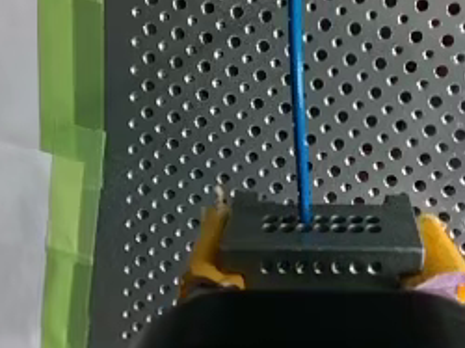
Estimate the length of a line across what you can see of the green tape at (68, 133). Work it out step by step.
Actual size ≈ 4.9 cm
Edges: (41, 133), (103, 133)
Apparent size = 103 − 41 = 62 px
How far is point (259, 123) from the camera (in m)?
0.394
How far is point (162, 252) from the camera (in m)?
0.434
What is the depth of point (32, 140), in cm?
42.6
